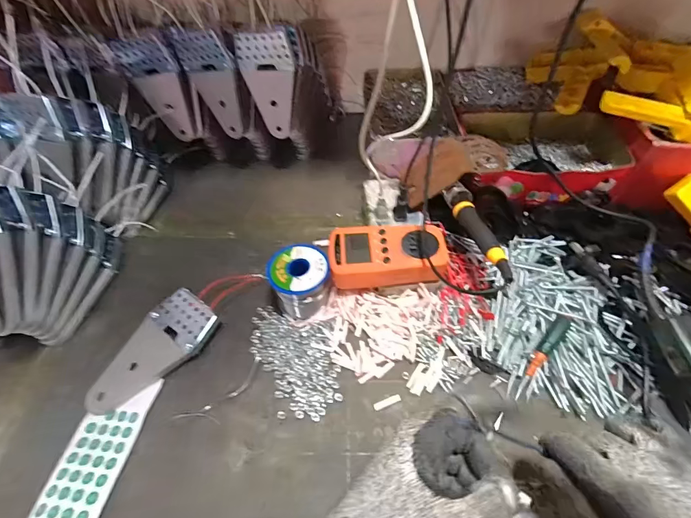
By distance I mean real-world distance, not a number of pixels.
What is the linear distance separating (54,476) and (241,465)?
160 mm

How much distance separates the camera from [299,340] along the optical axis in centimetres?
40.0

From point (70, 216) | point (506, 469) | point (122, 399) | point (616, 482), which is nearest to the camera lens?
point (616, 482)

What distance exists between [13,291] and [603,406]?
0.569 meters

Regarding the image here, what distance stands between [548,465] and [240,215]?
18.06 inches

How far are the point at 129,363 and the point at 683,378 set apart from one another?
1.733ft

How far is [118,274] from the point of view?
462mm

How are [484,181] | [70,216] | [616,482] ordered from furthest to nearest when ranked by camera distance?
[484,181] → [70,216] → [616,482]

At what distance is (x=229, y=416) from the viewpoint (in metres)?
0.355

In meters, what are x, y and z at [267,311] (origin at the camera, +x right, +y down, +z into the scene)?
(-0.090, 0.062, 0.431)

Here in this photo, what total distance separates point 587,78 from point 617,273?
29.7 cm

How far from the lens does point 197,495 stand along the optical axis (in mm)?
323

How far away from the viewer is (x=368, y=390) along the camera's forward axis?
369 millimetres

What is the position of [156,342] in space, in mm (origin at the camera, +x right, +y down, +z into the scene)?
(-197, 87, 389)

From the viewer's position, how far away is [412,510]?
188 mm

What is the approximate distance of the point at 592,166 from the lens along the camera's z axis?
520 mm

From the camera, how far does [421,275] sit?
15.50 inches

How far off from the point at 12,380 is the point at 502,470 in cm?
48.7

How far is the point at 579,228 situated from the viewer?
0.466 metres

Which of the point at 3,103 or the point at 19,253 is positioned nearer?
the point at 19,253

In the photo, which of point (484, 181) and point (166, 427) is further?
point (484, 181)

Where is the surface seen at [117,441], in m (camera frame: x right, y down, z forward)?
(-0.209, 0.168, 0.343)

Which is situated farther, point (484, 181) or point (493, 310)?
point (484, 181)
